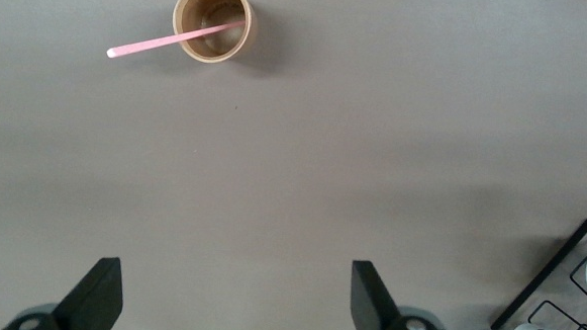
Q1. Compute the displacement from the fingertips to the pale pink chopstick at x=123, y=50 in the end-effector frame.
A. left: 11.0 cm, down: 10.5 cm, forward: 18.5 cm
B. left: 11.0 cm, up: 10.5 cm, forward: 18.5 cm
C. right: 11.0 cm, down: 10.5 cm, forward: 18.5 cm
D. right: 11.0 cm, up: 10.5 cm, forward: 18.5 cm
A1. B. left: 11.0 cm, up: 10.5 cm, forward: 18.5 cm

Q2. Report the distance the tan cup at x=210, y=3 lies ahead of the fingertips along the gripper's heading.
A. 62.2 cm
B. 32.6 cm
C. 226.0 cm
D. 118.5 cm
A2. B. 32.6 cm

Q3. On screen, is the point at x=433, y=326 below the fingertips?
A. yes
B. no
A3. A. yes

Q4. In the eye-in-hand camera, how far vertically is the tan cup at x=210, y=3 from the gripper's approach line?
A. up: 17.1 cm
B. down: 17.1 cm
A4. A. up: 17.1 cm

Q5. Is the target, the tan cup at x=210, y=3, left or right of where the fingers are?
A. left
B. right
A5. A. left

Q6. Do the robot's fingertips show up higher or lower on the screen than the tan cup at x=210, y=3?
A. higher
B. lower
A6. B. lower

